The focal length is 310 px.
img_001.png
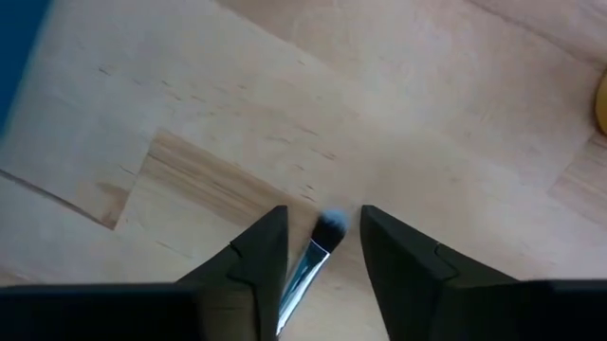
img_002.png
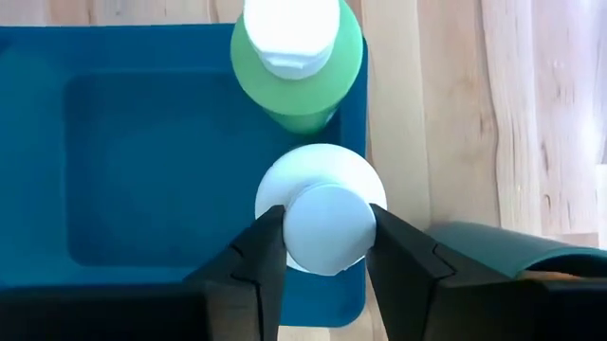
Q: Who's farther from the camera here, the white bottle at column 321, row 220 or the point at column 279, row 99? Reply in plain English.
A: the point at column 279, row 99
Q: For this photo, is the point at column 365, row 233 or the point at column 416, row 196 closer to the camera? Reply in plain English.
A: The point at column 365, row 233.
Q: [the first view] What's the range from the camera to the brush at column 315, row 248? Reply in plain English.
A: Estimated at 11.2 cm.
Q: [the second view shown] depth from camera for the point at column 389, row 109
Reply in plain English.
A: The depth is 24.5 cm.
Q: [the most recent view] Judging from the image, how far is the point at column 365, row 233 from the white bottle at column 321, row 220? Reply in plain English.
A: Estimated: 1.3 cm.
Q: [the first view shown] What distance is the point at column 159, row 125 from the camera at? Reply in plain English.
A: Close to 10.3 cm.
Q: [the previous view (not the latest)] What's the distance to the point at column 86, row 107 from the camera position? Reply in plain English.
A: Around 10.2 cm.
